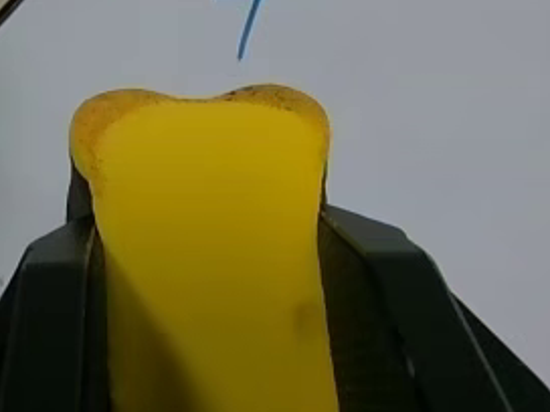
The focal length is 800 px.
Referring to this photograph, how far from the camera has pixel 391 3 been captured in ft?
0.647

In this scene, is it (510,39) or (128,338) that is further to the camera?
(510,39)

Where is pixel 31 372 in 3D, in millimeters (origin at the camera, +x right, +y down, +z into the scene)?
(-20, 14, 66)

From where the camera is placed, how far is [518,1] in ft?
0.623

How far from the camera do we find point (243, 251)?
3.68 inches

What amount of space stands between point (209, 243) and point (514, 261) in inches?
3.64

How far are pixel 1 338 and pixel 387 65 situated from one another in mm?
137

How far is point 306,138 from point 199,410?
35 mm

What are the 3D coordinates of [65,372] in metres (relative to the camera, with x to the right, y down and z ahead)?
(-0.018, 0.014, 0.066)

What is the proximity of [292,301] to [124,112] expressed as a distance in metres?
0.030

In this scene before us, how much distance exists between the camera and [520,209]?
0.171 meters

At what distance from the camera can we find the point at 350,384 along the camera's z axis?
3.38 inches

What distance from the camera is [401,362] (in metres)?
0.073

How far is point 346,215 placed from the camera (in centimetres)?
10.0

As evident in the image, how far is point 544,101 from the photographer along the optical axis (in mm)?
179

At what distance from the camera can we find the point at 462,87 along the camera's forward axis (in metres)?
0.184

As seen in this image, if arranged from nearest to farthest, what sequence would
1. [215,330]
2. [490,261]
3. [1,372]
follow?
[1,372], [215,330], [490,261]

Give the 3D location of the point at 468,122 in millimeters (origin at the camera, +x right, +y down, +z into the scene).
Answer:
(41, -18, 181)

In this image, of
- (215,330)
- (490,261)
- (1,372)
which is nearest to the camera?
(1,372)

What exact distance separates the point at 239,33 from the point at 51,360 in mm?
149

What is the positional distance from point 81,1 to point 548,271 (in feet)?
0.460

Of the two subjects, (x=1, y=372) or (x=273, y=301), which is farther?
(x=273, y=301)

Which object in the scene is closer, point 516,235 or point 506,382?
point 506,382
